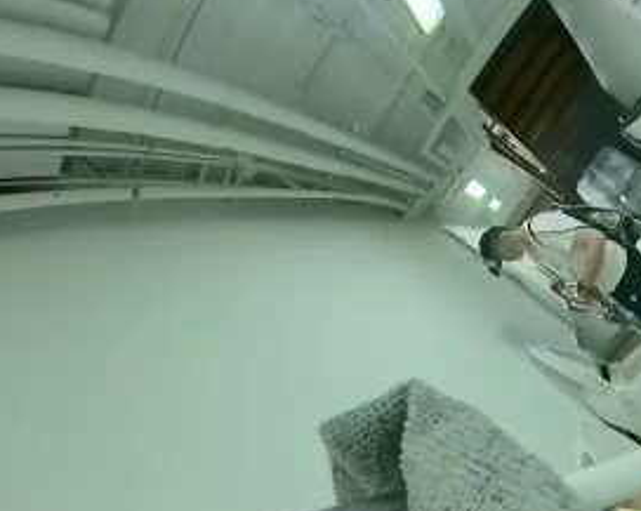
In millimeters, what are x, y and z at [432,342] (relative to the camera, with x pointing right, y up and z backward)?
(486, -386, -1496)

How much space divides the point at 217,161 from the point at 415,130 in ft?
6.486

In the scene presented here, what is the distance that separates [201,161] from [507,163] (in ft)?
15.429

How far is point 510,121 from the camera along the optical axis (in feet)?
11.271

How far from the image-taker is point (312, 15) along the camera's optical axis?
1805mm

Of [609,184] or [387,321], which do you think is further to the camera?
[609,184]

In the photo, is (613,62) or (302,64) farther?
(613,62)

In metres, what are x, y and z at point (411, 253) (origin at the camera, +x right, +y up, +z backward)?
(0.669, 0.028, -2.639)

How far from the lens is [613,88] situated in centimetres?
309.3

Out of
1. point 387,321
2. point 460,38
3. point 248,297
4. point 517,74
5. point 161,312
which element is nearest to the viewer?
point 161,312

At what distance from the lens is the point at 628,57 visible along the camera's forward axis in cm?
247.1

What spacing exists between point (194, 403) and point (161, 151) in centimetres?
104.2

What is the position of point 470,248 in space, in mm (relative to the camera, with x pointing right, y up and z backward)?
(1750, 125, -4001)

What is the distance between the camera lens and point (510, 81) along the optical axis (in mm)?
3134

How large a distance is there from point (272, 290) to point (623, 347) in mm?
2625

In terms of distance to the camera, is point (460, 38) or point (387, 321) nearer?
point (387, 321)

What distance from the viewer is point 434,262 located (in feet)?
8.900

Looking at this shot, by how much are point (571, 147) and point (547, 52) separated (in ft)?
4.184

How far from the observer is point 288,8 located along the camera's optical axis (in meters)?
1.700

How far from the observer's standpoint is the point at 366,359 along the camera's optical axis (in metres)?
1.193

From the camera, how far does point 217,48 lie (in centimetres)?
162.3

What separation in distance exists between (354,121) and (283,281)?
162.9cm

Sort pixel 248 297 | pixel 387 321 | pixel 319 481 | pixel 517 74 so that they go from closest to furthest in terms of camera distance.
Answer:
1. pixel 319 481
2. pixel 248 297
3. pixel 387 321
4. pixel 517 74
